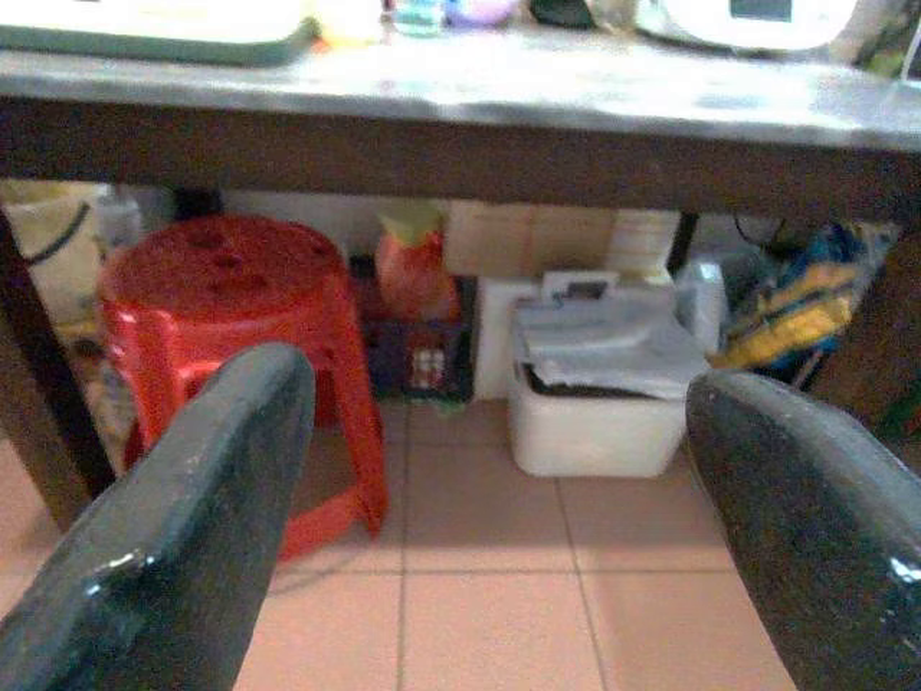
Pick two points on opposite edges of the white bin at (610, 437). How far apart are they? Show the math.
Physical size ≈ 30.2 cm
Opposite edges: (510, 415), (674, 452)
Size in pixels = √((674 − 510)² + (452 − 415)²) = 168 px
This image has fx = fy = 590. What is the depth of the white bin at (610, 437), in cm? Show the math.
Distance = focal length × physical size ÷ size in pixels = 590 × 30.2 ÷ 168 = 106.1 cm
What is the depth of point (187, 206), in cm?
109.5
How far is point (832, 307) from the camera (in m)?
0.93
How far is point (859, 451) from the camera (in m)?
0.07
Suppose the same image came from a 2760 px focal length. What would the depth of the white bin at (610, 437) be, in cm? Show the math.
Distance = focal length × physical size ÷ size in pixels = 2760 × 30.2 ÷ 168 = 496.1 cm
